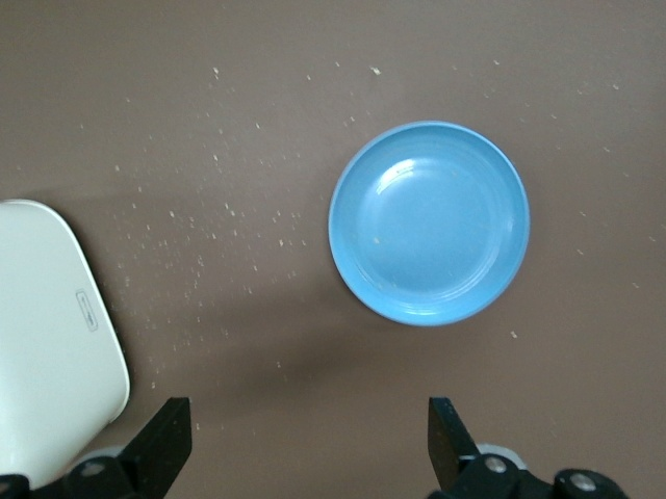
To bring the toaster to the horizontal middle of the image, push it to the right.
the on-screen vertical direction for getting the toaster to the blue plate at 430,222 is up
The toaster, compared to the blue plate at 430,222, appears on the left side in the image.
